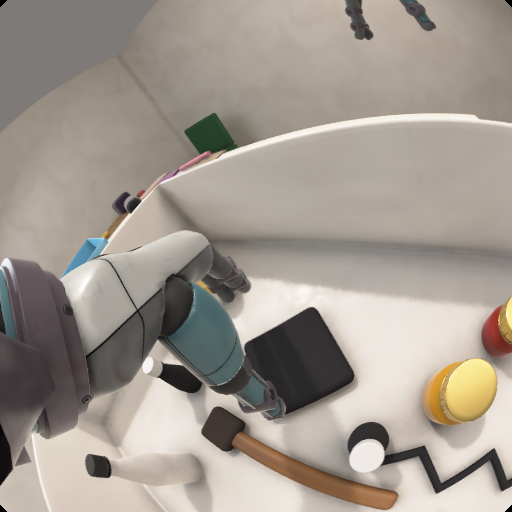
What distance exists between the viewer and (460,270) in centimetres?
18.7

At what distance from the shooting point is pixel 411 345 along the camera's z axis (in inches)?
7.02

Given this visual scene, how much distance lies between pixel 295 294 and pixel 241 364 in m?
0.201

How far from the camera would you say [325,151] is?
0.660 feet

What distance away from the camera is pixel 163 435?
9.17 inches

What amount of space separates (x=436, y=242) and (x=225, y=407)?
0.354m

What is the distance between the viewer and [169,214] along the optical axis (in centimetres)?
42.9

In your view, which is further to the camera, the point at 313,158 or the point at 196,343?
the point at 313,158

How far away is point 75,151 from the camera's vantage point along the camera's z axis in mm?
1747

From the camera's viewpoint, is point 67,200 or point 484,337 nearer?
point 484,337

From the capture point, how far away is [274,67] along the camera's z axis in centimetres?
157.7

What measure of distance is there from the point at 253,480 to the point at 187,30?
3.127 meters

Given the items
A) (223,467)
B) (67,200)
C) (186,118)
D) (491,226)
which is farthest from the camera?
(186,118)

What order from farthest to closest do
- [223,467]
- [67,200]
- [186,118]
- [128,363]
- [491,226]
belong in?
[186,118]
[67,200]
[223,467]
[491,226]
[128,363]

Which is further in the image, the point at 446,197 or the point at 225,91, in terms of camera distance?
the point at 225,91

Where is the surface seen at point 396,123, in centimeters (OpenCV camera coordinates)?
(12.6, -11.9, 13.8)

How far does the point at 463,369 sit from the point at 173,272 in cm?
21.1

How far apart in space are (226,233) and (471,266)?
436mm

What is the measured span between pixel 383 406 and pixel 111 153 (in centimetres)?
319.6

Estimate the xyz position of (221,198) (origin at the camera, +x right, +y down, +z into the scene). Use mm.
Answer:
(-58, -97, 350)

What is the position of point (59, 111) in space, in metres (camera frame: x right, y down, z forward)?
(-2.429, -1.786, 1.409)

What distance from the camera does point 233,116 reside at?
2.294 m

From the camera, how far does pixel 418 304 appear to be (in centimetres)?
20.0
